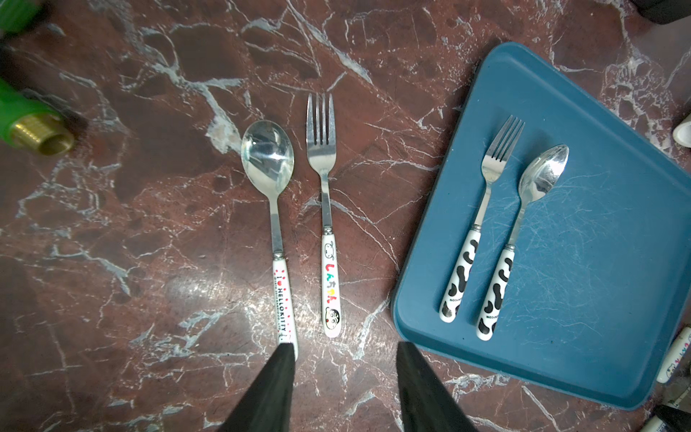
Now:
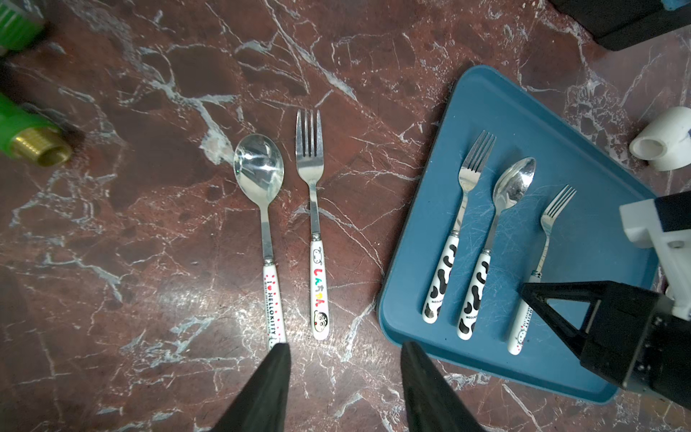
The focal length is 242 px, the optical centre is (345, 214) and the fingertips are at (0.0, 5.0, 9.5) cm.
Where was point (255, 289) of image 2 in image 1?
[264, 284]
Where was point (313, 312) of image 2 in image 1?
[324, 309]
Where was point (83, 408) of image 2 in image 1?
[95, 400]
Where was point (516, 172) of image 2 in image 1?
[546, 161]
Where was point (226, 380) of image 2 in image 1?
[236, 376]
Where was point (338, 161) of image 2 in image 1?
[351, 149]
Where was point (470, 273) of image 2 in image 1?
[492, 270]
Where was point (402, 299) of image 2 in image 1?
[418, 297]
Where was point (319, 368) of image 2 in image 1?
[330, 366]
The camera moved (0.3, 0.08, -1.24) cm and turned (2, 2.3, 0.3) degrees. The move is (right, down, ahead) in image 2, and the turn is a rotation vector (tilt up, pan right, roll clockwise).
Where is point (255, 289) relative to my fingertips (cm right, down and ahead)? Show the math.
Same point in image 1: (264, 284)
Lens distortion: small
Corrected for the turn = (264, 284) rotated by (-2, -2.3, -0.3) degrees = (252, 295)
Shift in y = 295 - 289 = 6 px, too small to triangulate
Estimated depth ≈ 20.2 cm
Right of the camera ≈ -7.5 cm
Down from the camera ≈ 5.8 cm
Offset = (right, down, depth) - fingertips = (-7.5, 5.8, 20.2) - (0.0, 5.0, 9.5) = (-7.5, 0.8, 10.7) cm
Between the fingers? no
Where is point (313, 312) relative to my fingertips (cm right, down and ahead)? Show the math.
Same point in image 1: (324, 309)
Lens distortion: small
Corrected for the turn = (324, 309) rotated by (-2, -2.3, -0.3) degrees = (314, 319)
Shift in y = 319 - 312 = 7 px, too small to triangulate
Estimated depth ≈ 20.6 cm
Right of the camera ≈ -2.7 cm
Down from the camera ≈ 7.8 cm
Offset = (right, down, depth) - fingertips = (-2.7, 7.8, 20.6) - (0.0, 5.0, 9.5) = (-2.7, 2.8, 11.1) cm
Between the fingers? no
